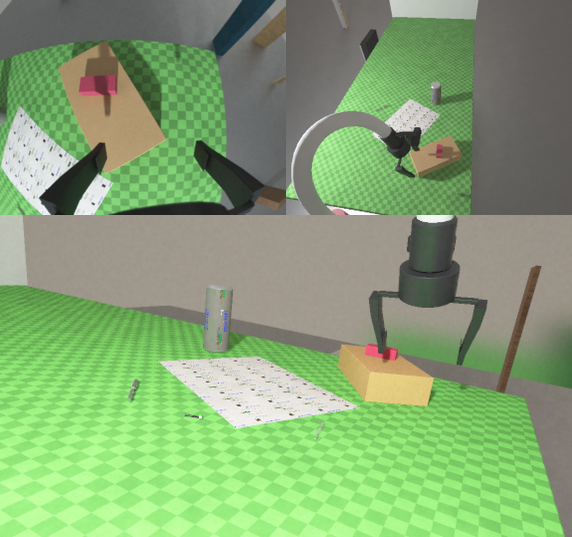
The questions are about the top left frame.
point (216, 72) depth estimate ... 0.267 m.
farther object (point (111, 166) | point (79, 15)) ... Point (79, 15).
est. distance point (168, 40) to the box near (110, 112) ... 1.241 m.
d(point (216, 72), the block near (98, 85)) ... 0.264 m.
range point (111, 166) to point (144, 134) ... 0.067 m.
